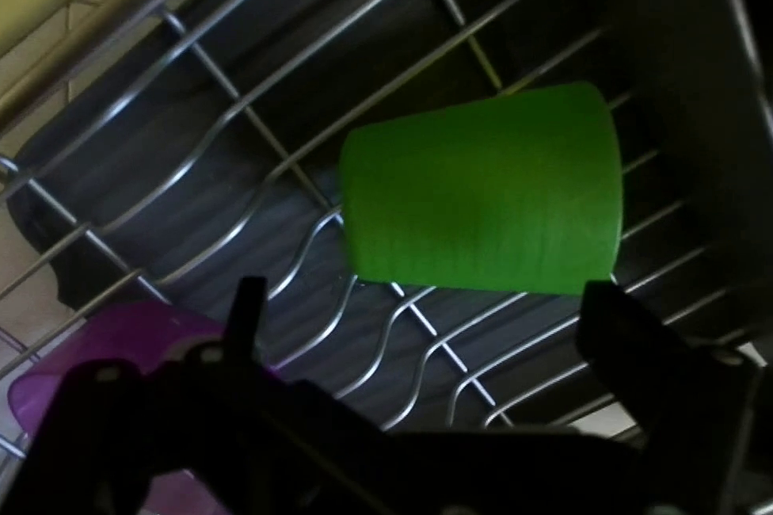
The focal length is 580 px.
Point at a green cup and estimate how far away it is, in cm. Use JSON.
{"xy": [484, 185], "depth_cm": 18.2}
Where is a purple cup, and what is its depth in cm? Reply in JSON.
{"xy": [146, 331], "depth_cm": 22.8}
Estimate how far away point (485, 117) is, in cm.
18.9
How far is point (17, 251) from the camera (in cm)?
27.2
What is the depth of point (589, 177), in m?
0.17
